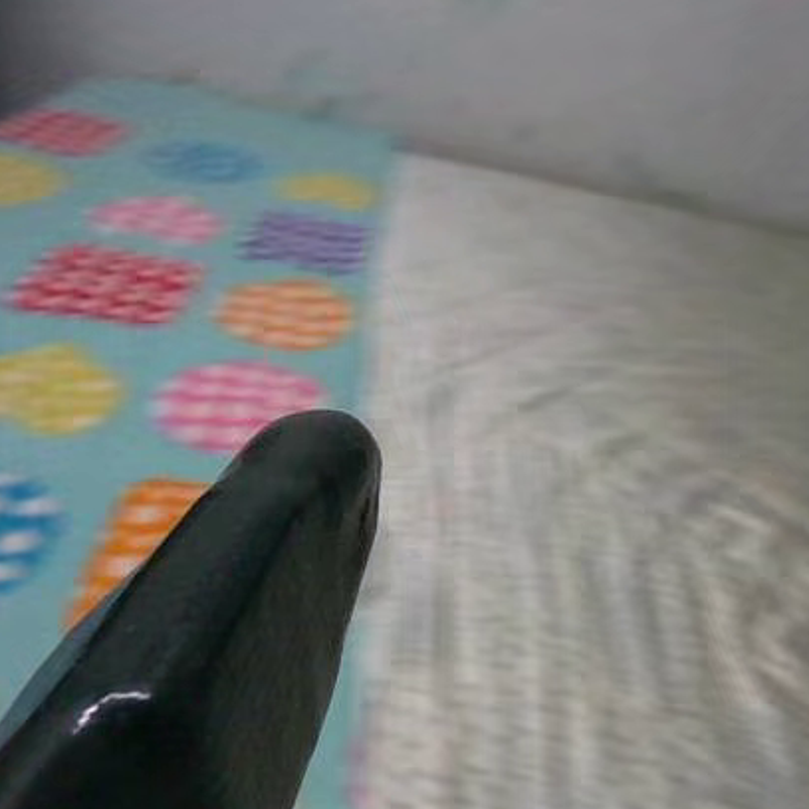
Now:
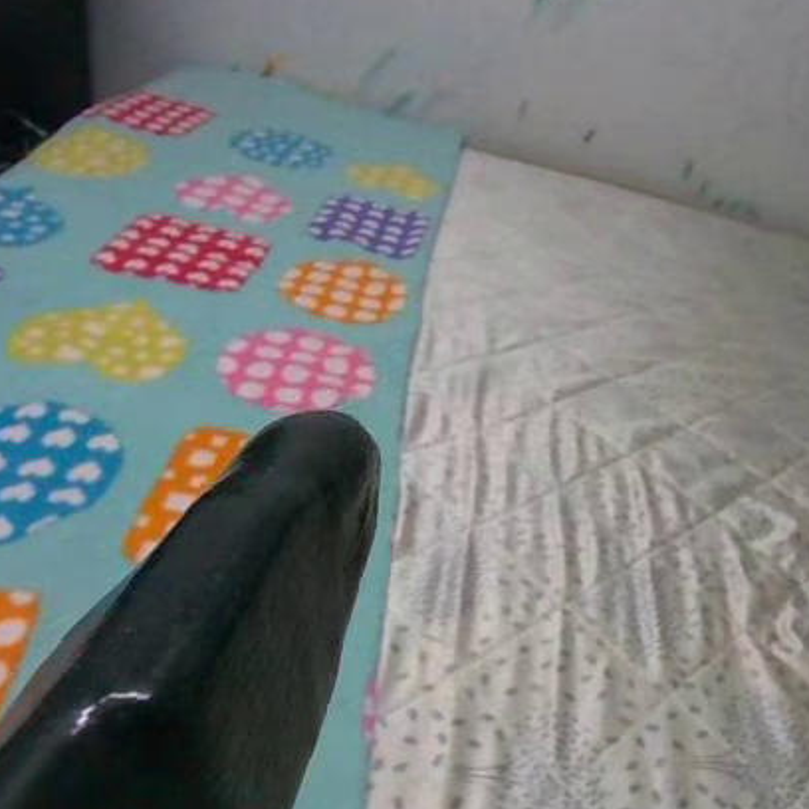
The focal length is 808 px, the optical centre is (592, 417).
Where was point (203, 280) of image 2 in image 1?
[129, 314]
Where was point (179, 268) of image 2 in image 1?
[102, 303]
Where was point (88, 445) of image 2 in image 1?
[17, 511]
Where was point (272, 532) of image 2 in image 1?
on the gripper
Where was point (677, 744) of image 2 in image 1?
[676, 779]
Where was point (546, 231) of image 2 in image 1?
[489, 235]
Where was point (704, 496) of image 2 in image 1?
[675, 507]
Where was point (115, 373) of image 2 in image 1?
[42, 427]
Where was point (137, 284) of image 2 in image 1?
[57, 324]
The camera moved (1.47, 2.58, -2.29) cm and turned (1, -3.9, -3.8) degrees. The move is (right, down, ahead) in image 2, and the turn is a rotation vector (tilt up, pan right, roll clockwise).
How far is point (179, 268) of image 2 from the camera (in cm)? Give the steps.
Match in image 1: (102, 303)
Lens distortion: small
Corrected for the turn = (102, 303) rotated by (-1, 3.9, 3.8) degrees = (183, 292)
Parallax in y = 292 - 268 = 24 px
Pixels from centre = 292 - 417 = -125 px
Depth = (focal length * move down - pixels from centre * move ahead) / parallax = (808 * 2.58 - (-125) * (-2.29)) / 24 = (2084.64 - 286.25) / 24 = 1798.39 / 24 = 74.9 cm
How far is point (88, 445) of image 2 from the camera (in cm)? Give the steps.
Match in image 1: (17, 511)
Lens distortion: small
Corrected for the turn = (17, 511) rotated by (-1, 3.9, 3.8) degrees = (90, 486)
Parallax in y = 486 - 445 = 41 px
Pixels from centre = 486 - 417 = 69 px
Depth = (focal length * move down - pixels from centre * move ahead) / parallax = (808 * 2.58 - 69 * (-2.29)) / 41 = (2084.64 - (-158.01)) / 41 = 2242.65 / 41 = 54.7 cm
